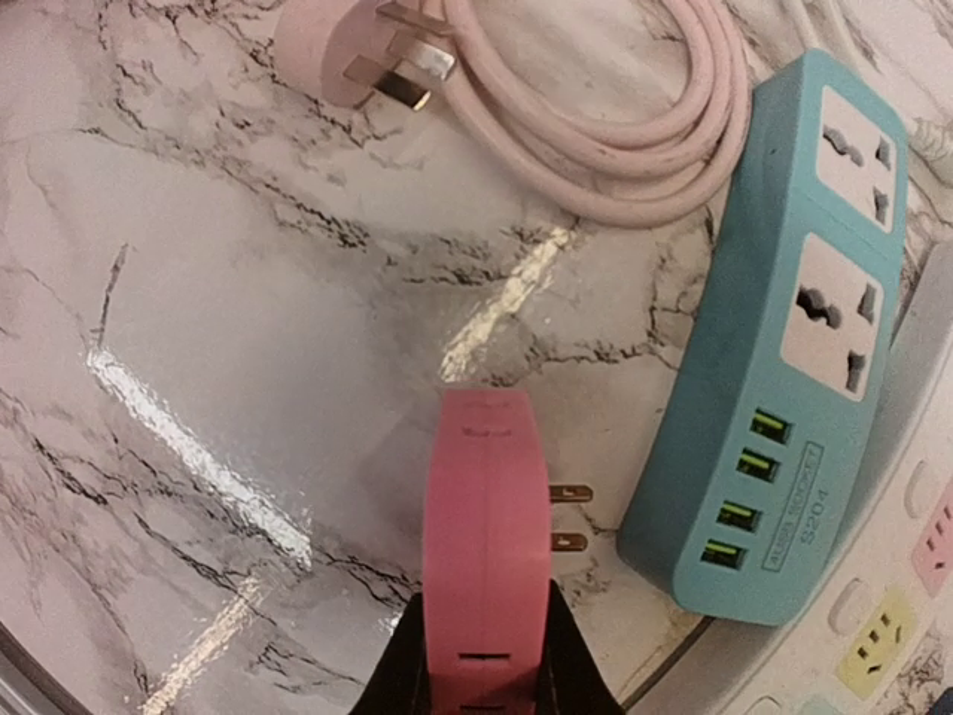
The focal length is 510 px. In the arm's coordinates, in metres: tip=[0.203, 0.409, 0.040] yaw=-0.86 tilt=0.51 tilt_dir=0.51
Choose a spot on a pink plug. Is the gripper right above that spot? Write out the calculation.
Pink plug: at (487, 539)
Where the gripper would land: (469, 613)
Offset right in the picture: about -0.002 m
Offset up in the picture: about 0.027 m
Picture right, in the arm's axes = (cos(yaw), sin(yaw)) = (cos(-0.86), sin(-0.86)) = (0.652, -0.758)
Picture up, in the arm's axes = (-sin(yaw), cos(yaw)) = (0.758, 0.652)
Move = offset right * picture right + offset up * picture up = -0.002 * (0.652, -0.758) + 0.027 * (0.758, 0.652) = (0.019, 0.019) m
New position = tip + move = (0.203, 0.409) + (0.019, 0.019) = (0.222, 0.428) m
Length of the move = sqrt(0.019^2 + 0.019^2) = 0.027 m
Lined up (within 0.02 m)? 0.027 >= 0.02, so no
